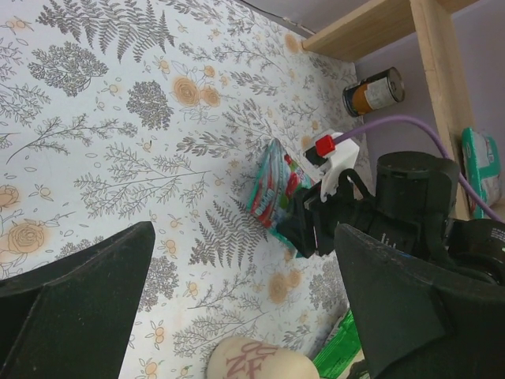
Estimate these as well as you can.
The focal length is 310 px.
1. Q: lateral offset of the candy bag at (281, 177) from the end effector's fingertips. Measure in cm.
right: 5.2 cm
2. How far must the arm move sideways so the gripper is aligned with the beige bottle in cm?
left: 0.6 cm
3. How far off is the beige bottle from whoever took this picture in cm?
approx. 34.3 cm
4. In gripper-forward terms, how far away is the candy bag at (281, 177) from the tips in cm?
approx. 22.9 cm
